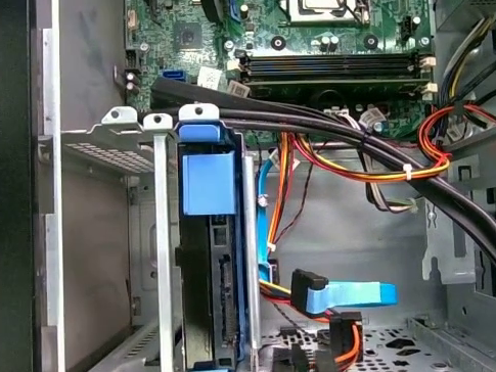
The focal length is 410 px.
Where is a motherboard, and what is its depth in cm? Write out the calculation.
Pixel: (319, 33)
Endpoints: (127, 48), (431, 48)
Size in pixels = 431 − 127 = 304 px
Real size ≈ 24.3 cm
Depth = focal length × real size ÷ size in pixels = 410 × 24.3 ÷ 304 = 32.8 cm
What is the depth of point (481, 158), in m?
0.264
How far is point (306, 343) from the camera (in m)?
0.298
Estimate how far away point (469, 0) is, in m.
0.293
